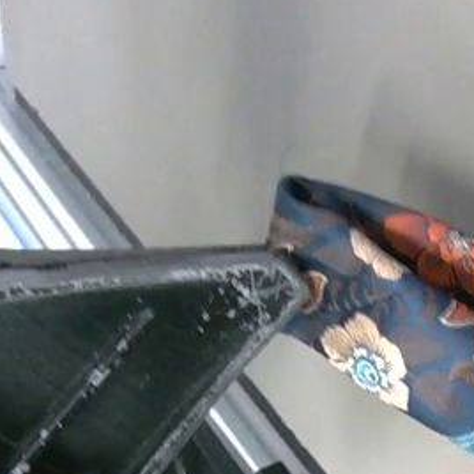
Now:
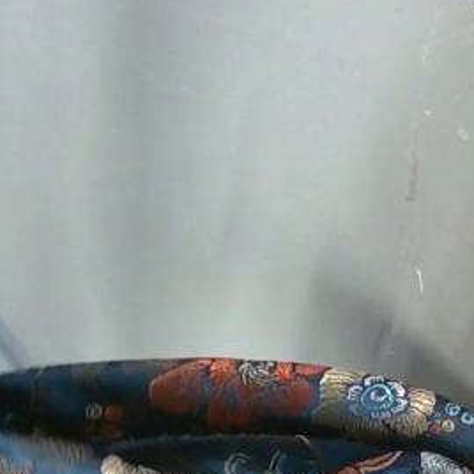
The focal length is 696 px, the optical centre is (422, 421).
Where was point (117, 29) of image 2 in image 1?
out of view
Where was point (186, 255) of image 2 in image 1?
[331, 158]
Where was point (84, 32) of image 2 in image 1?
out of view
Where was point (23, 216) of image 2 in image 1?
[173, 140]
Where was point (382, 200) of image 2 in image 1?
out of view
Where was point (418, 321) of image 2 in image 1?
out of view
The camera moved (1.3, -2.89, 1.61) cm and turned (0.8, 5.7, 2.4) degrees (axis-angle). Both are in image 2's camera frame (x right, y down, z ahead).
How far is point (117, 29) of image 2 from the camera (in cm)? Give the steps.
In image 1: out of view, so can't triangulate
Depth by eye ≈ 17.3 cm
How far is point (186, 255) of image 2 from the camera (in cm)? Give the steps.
In image 1: (331, 158)
Lens distortion: small
Without the rotation = (331, 158) rotated by (-0.8, -5.7, -2.4) degrees = (249, 170)
Disparity in y = 170 − 255 = -85 px
Pixels from centre = 170 − 421 = -251 px
Depth = (focal length × move down − pixels from centre × move ahead) / disparity = (696 × (-2.89) − (-251) × 1.61) / (-85) = (-2011.44 − (-404.11)) / (-85) = -1607.33 / (-85) = 18.9 cm
